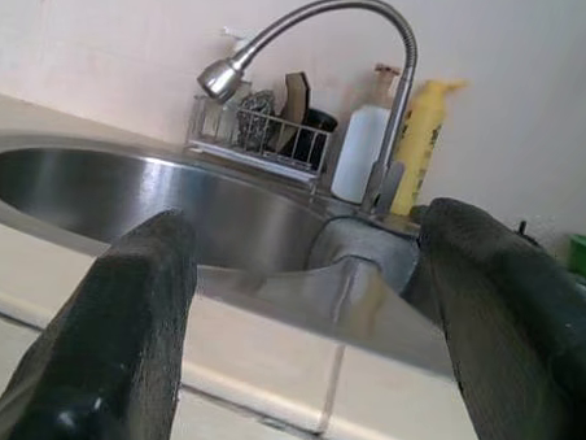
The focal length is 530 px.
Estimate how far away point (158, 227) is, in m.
0.09
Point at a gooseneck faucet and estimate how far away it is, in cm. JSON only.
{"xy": [219, 81], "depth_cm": 55.4}
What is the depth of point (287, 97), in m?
0.71
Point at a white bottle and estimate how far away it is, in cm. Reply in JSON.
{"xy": [366, 129], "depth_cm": 70.4}
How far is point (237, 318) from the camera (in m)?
0.27
